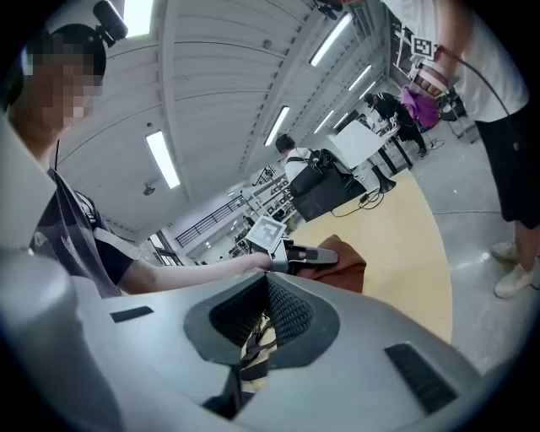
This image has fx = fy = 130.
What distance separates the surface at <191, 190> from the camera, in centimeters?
About 302.0 cm from the camera.
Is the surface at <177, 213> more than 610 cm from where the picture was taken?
No.
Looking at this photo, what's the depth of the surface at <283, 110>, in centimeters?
I'd estimate 222.9 cm.
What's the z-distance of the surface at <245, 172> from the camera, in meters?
Close to 4.076 m.
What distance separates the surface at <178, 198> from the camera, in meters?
It's about 2.844 m away.
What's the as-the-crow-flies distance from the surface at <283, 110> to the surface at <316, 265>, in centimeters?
298.8 cm or so.
